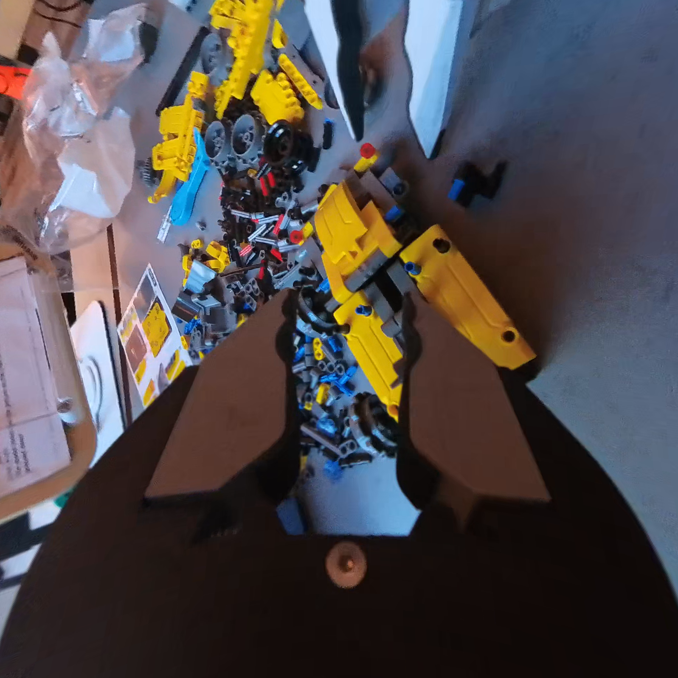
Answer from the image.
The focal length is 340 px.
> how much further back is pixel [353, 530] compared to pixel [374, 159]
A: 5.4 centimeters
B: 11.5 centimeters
A: 5.4 centimeters
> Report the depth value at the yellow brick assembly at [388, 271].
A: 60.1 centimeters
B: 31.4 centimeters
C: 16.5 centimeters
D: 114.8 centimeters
C: 16.5 centimeters
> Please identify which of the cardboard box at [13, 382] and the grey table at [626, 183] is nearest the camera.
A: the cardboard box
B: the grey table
B: the grey table
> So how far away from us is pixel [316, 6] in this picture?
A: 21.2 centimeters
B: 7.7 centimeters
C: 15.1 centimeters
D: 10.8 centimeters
C: 15.1 centimeters
